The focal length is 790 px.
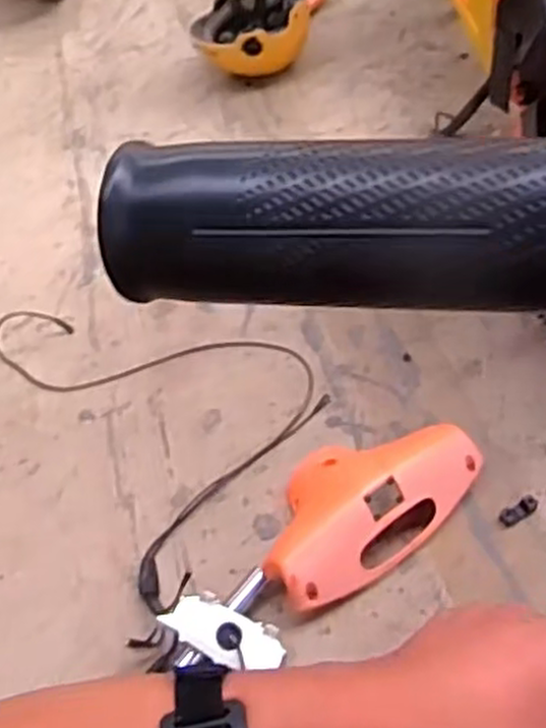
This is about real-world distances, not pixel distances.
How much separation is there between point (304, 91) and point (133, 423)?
3.103 ft

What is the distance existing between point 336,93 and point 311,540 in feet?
3.775

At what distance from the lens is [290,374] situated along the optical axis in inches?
46.36

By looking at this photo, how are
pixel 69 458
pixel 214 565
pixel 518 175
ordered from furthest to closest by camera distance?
pixel 69 458 > pixel 214 565 > pixel 518 175

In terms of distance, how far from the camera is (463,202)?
147 millimetres

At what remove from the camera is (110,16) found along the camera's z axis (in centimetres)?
211.6

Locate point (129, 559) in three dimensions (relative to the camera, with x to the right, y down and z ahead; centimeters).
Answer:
(-18.0, 24.6, 99.4)

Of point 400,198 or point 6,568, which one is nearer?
point 400,198

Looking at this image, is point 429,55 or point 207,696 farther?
point 429,55

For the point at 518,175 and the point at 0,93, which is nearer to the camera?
the point at 518,175

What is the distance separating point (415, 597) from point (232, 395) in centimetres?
39.9

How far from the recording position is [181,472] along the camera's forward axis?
107.9cm

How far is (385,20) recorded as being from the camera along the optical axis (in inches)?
76.28

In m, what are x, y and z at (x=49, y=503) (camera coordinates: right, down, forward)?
(-0.303, 0.189, 1.069)

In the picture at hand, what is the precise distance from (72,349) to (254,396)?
0.321 metres

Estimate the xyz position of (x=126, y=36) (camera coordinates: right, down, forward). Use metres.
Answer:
(-0.374, -0.837, 2.003)

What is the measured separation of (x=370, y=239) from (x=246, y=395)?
3.330 ft

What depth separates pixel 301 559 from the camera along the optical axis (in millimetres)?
885

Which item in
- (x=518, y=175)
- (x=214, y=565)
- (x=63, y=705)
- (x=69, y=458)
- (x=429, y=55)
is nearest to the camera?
(x=518, y=175)

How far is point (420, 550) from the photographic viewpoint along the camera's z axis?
0.961 m

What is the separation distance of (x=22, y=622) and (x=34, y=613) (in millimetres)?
16

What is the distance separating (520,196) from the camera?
0.144 meters

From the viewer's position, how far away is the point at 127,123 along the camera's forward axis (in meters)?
1.725
